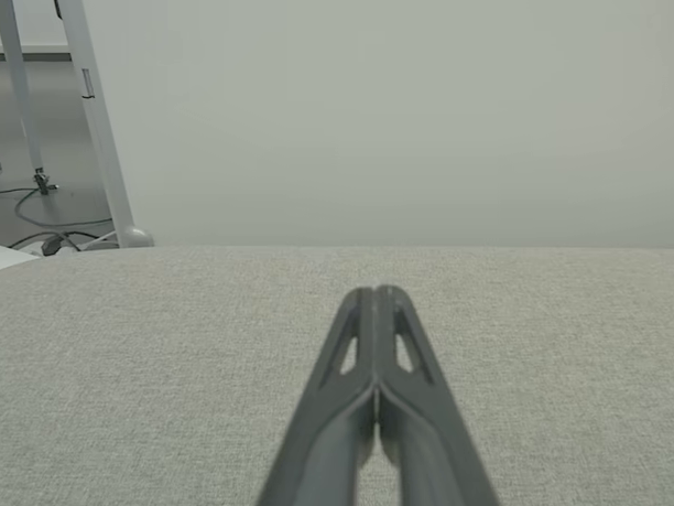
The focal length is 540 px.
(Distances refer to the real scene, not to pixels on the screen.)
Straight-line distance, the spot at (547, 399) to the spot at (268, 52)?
39.9 centimetres
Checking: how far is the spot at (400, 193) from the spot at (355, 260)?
19.8 centimetres
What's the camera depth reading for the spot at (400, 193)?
58.9 centimetres
